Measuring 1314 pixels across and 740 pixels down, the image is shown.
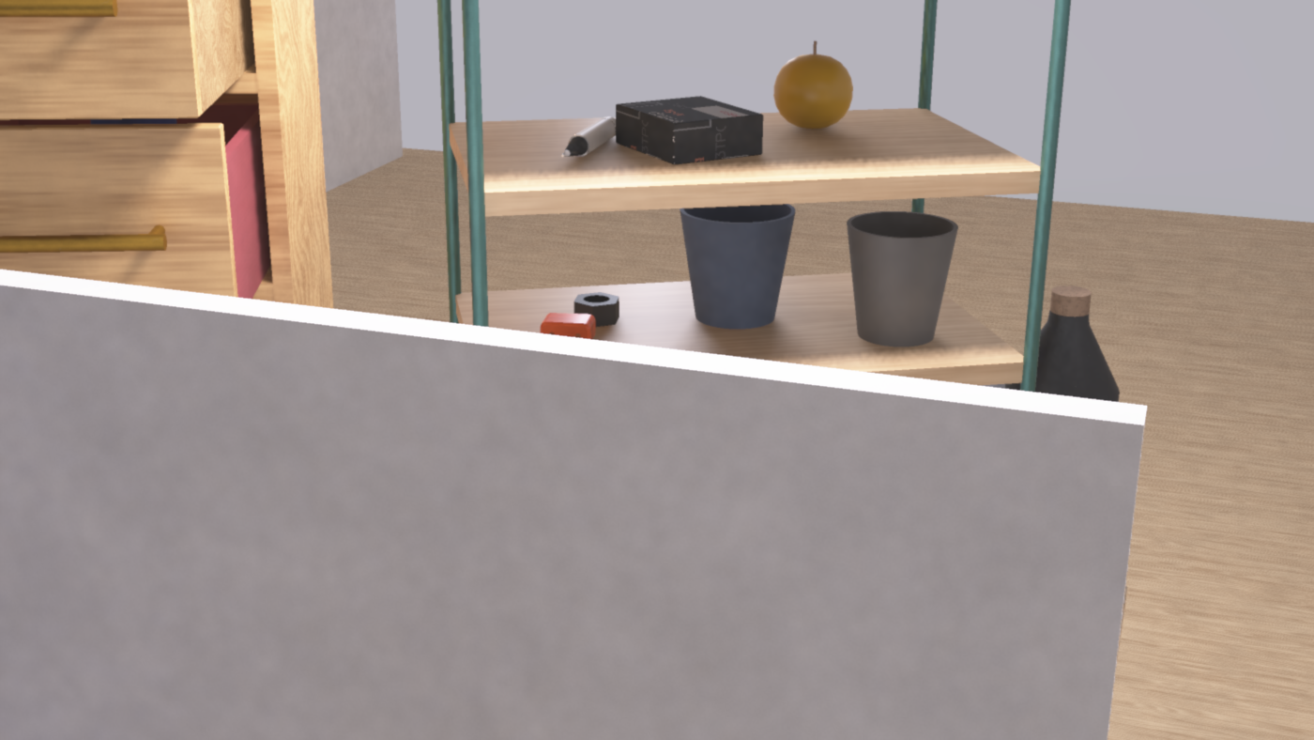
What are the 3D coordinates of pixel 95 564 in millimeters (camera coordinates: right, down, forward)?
(-263, 91, 742)

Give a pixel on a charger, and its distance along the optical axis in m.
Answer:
(569, 325), 1.146 m

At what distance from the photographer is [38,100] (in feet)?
3.125

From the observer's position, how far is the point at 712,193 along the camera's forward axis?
3.415 feet

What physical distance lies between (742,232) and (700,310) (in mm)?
78

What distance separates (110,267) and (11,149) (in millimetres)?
96

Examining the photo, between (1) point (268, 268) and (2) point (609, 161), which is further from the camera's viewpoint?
(1) point (268, 268)

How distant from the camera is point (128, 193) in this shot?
3.405 feet

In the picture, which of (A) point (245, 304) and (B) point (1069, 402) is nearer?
(B) point (1069, 402)

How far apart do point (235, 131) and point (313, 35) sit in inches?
4.92

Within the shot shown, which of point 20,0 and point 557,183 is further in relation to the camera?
point 557,183

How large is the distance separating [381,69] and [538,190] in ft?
16.744

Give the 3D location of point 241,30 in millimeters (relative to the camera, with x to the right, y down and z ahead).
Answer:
(-295, -241, 1125)

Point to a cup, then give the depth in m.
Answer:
[737,262], 1.168 m

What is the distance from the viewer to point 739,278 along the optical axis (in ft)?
3.852

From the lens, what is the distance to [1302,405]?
3.663m

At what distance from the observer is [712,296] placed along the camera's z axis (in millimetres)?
1187

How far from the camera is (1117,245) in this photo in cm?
498.7

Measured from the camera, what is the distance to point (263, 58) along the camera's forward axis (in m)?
1.127
